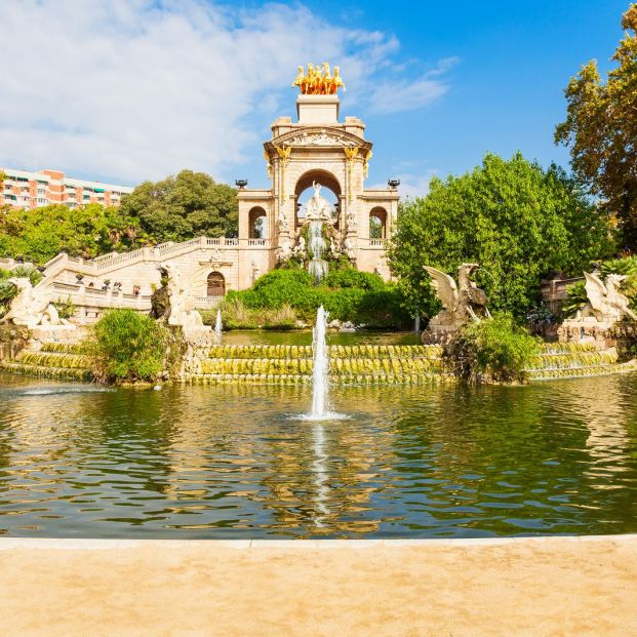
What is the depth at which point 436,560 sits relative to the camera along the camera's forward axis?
5.03 metres

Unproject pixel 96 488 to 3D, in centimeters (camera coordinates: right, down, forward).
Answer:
(-266, 204, 790)

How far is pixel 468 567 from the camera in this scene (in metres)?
4.89

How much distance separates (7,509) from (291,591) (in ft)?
13.4

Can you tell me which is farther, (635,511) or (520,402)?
(520,402)

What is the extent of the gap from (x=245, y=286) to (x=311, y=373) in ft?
135

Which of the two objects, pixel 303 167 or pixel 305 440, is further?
pixel 303 167

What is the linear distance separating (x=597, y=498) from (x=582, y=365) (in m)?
15.0

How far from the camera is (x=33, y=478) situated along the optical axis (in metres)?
8.35

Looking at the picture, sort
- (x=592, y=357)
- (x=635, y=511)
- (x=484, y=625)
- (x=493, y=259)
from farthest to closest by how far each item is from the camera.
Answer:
1. (x=493, y=259)
2. (x=592, y=357)
3. (x=635, y=511)
4. (x=484, y=625)

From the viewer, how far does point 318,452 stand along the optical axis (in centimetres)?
979

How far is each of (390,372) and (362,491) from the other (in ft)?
38.2

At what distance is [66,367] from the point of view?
20484mm

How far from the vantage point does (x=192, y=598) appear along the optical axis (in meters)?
4.39

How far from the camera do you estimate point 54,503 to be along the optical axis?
7.31m

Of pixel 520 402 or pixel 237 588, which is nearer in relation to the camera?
pixel 237 588

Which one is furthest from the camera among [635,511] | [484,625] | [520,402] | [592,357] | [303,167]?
[303,167]

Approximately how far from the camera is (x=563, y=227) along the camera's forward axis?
28.8m

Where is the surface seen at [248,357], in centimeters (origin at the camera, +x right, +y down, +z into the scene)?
(-214, 119, 2017)

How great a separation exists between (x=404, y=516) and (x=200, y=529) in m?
2.08

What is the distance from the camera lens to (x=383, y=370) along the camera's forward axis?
63.6 ft

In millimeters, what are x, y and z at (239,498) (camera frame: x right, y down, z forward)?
(-902, 2050, 7523)

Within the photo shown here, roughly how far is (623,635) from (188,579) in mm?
2839
